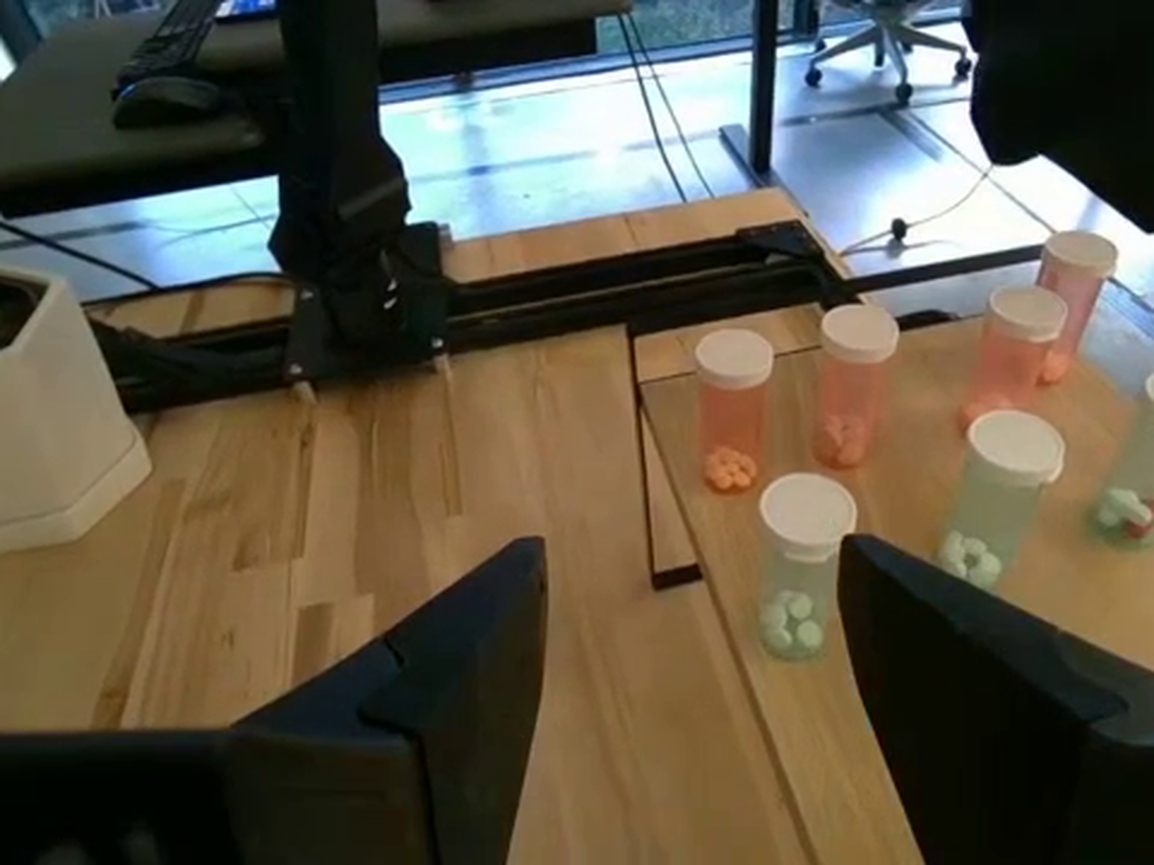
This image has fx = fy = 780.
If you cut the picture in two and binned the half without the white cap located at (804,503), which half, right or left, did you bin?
left
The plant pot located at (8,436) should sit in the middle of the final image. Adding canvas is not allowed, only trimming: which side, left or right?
right
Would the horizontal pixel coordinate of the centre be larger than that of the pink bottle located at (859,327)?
no
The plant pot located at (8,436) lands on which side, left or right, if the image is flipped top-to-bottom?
left
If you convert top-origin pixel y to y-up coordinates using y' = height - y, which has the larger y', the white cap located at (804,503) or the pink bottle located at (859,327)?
the pink bottle
